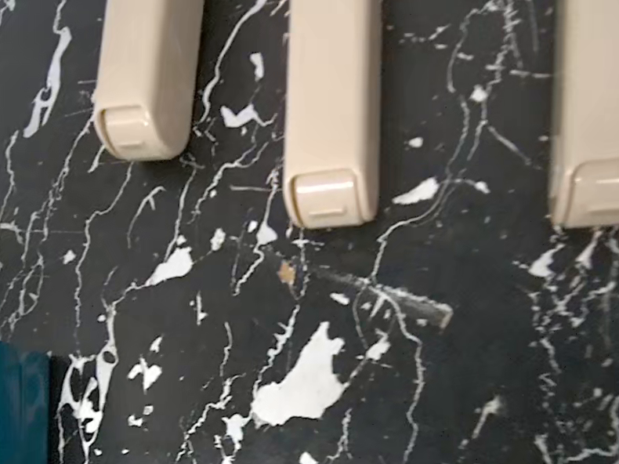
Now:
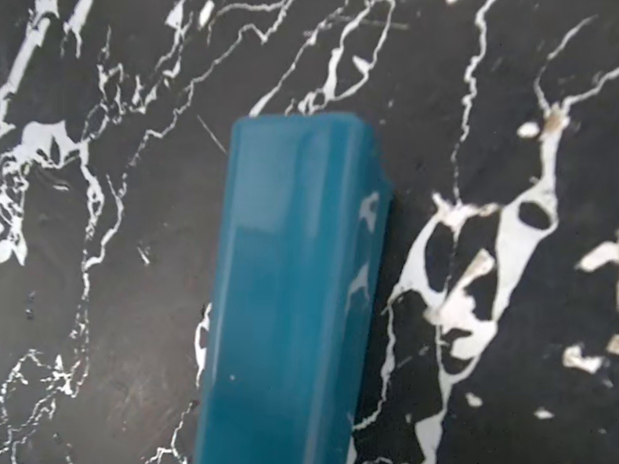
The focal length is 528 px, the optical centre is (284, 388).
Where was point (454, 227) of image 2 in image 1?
[79, 369]
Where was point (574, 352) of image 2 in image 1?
[132, 418]
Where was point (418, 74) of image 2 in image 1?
[56, 298]
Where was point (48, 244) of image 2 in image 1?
out of view
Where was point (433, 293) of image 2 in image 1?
[75, 403]
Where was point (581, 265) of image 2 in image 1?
[129, 376]
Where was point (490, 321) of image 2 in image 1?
[99, 411]
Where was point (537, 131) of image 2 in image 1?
[104, 318]
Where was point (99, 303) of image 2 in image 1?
out of view
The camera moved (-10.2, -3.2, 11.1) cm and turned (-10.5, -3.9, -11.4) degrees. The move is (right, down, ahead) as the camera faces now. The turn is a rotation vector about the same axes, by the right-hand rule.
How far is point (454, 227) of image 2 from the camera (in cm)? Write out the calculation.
Match in image 1: (79, 369)
Lens distortion: small, but non-square pixels can throw off triangulation
Depth by eye ≈ 11.4 cm
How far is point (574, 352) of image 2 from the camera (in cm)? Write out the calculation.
Match in image 1: (132, 418)
Lens distortion: small
Corrected for the turn = (132, 418) rotated by (10.5, 3.9, 11.4) degrees = (175, 295)
Parallax in x = 175 − 574 = -399 px
Pixels from centre = 175 − 284 = -109 px
Depth = (focal length × move right − pixels from centre × move ahead) / parallax = (528 × (-10.2) − (-109) × 11.1) / (-399) = (-5385.6 − (-1209.9)) / (-399) = -4175.7 / (-399) = 10.5 cm
